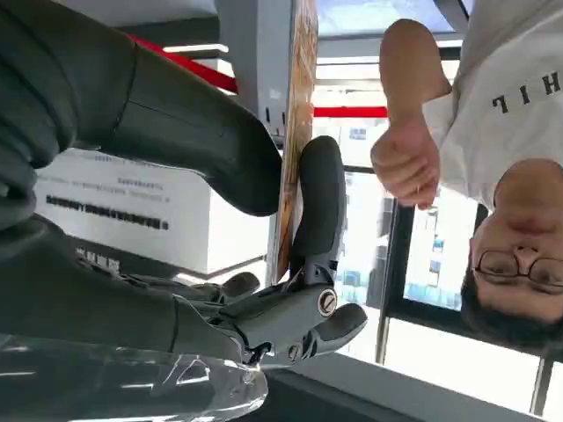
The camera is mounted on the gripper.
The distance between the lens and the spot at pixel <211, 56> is 3.0 m.
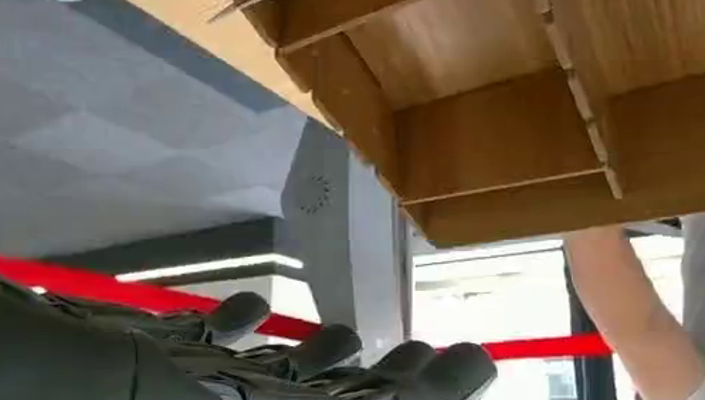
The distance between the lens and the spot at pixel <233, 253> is 3.4 m.
